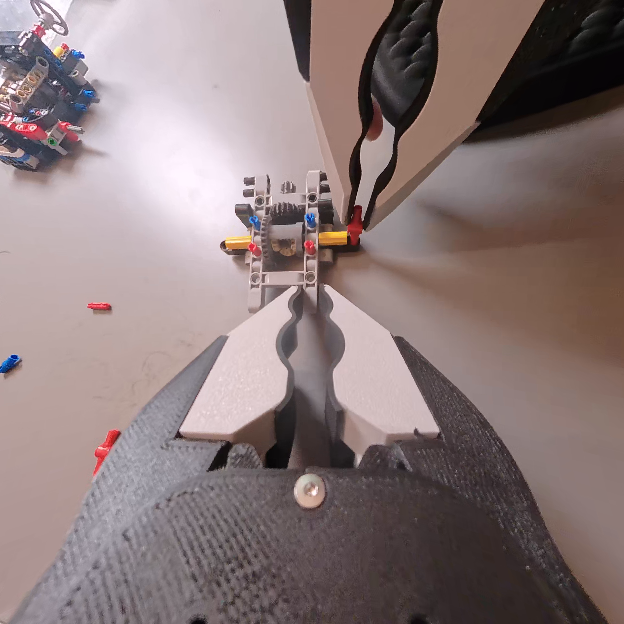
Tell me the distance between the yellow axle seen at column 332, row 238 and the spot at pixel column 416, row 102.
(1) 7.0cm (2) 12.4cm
(1)

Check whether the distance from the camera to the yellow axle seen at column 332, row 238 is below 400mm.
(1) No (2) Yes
(2)

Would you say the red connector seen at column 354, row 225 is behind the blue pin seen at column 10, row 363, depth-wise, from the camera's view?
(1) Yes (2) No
(2)

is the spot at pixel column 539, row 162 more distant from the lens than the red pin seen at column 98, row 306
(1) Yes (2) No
(2)

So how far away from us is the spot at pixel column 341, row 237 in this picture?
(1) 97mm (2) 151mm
(2)

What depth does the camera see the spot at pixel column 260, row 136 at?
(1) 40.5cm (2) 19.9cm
(2)

